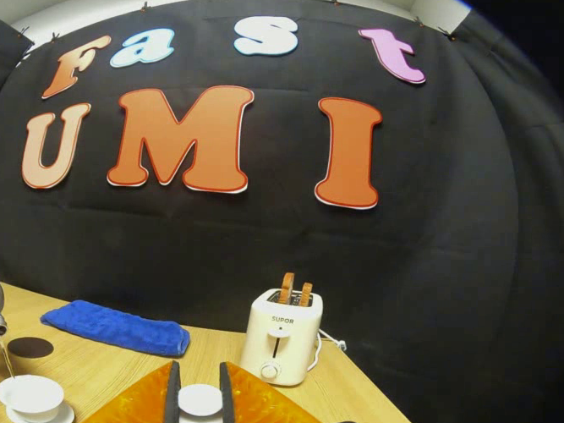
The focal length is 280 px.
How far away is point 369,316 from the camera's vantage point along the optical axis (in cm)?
56.3

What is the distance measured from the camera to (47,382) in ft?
0.477

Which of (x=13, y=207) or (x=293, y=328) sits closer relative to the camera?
(x=293, y=328)

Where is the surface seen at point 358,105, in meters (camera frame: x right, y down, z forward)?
(0.196, -0.277, 0.571)

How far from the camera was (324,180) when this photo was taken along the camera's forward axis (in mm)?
560

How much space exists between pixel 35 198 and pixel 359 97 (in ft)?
3.052

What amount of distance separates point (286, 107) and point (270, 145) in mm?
115

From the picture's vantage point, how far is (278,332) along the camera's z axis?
0.355 metres

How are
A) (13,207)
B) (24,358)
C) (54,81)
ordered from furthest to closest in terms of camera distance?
(54,81) > (13,207) > (24,358)

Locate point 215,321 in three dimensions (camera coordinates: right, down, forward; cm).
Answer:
(-14.6, 29.2, 57.3)

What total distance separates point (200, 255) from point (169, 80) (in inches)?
20.53

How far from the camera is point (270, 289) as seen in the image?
539 mm

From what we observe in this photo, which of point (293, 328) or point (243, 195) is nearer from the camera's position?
point (293, 328)

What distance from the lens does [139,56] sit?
2.023ft

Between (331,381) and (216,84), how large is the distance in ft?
2.463

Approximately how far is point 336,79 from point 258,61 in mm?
201

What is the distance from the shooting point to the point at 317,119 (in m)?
0.571

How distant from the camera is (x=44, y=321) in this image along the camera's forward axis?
0.374 metres

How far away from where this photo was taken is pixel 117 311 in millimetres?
525

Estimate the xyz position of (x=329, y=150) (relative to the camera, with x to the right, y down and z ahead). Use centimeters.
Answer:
(10.8, -14.8, 56.6)

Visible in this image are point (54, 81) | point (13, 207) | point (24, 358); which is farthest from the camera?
point (54, 81)

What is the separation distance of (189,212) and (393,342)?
59.9 cm
